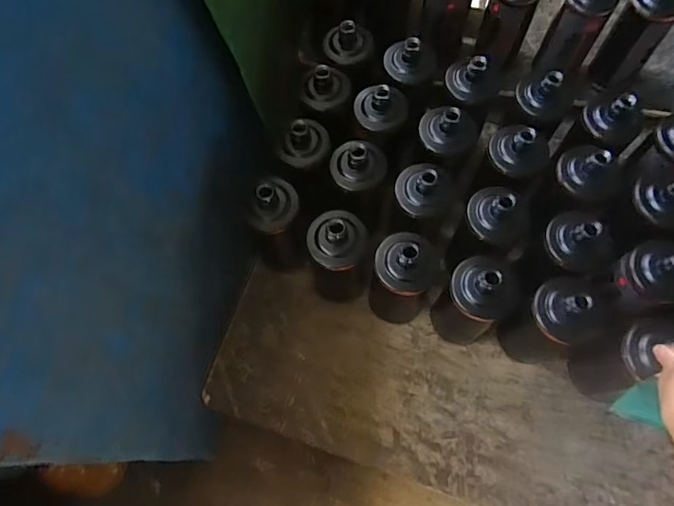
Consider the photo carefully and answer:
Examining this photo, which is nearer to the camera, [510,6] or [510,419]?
[510,419]

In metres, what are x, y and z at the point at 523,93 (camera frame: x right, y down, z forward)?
(0.270, -0.232, 0.697)

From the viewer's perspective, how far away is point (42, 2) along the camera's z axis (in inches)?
14.54

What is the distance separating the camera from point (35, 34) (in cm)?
36.9

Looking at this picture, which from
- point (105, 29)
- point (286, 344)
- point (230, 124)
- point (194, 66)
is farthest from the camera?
point (286, 344)

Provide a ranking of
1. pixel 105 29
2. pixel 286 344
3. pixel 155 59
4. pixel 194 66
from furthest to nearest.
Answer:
pixel 286 344 → pixel 194 66 → pixel 155 59 → pixel 105 29

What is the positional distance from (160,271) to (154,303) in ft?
0.131

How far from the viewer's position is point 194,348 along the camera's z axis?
2.246 ft

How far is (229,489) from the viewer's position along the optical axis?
77.8 cm

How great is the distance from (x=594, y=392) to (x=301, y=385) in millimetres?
422

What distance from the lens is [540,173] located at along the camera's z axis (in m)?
0.724

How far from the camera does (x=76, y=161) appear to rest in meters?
0.435

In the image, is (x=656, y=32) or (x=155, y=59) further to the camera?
(x=656, y=32)

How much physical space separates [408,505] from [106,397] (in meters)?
0.507

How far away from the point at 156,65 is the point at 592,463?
0.767 m

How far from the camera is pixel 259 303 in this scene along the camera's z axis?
0.768m

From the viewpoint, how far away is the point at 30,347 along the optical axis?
416 millimetres

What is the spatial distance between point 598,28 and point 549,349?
0.512m

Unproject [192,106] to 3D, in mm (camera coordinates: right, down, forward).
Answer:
(-174, -177, 582)

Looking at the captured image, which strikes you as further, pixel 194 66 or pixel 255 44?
pixel 255 44

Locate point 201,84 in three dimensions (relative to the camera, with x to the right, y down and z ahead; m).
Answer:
(-0.165, -0.206, 0.587)

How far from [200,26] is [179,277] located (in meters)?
0.307

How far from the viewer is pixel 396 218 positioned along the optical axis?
760 millimetres
